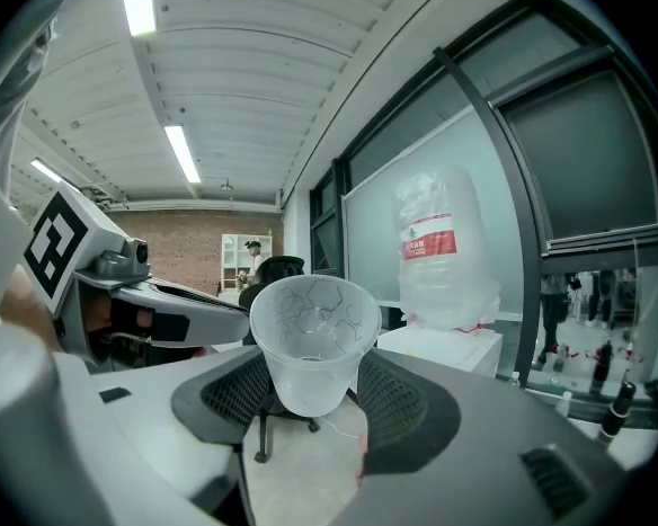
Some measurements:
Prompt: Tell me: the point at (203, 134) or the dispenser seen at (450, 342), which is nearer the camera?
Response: The dispenser seen at (450, 342), it seems.

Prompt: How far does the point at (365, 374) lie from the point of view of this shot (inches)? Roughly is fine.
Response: Roughly 4 in.

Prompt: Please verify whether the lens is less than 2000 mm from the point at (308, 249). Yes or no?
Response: No

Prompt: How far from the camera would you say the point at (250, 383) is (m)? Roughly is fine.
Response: It's 0.08 m away.

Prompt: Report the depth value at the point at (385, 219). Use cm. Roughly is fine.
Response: I'd estimate 147 cm.

